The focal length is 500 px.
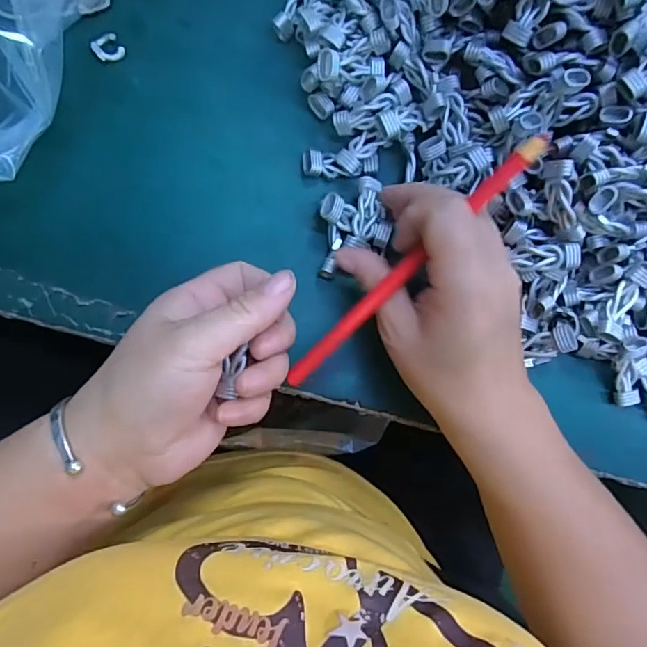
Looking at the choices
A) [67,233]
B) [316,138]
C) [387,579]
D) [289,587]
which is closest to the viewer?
[289,587]

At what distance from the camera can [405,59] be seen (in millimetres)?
281

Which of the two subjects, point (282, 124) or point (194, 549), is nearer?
point (194, 549)

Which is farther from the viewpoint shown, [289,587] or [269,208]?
[269,208]

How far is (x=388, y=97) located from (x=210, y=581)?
25.4 cm

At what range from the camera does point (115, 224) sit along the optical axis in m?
0.278

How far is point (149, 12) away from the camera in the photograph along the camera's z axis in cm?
29.0

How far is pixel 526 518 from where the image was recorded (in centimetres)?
25.5

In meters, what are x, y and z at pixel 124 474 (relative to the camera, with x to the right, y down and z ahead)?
(-0.084, 0.064, 0.214)

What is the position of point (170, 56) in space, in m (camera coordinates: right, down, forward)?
(-0.089, -0.156, 0.292)

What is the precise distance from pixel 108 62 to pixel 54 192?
81 mm

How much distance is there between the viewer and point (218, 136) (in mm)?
294

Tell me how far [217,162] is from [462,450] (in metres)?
0.211

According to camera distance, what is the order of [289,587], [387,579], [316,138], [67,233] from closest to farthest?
[289,587], [387,579], [67,233], [316,138]

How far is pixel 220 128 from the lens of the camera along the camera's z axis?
0.968 ft

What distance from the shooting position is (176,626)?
166 mm

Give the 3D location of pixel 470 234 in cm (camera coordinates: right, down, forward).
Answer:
(6.5, -4.0, 22.2)

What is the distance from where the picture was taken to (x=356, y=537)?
28.3 centimetres

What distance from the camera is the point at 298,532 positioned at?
0.269 meters

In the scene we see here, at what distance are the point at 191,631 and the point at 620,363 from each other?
0.274m

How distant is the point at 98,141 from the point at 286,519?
0.764 ft

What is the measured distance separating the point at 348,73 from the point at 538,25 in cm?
10.2
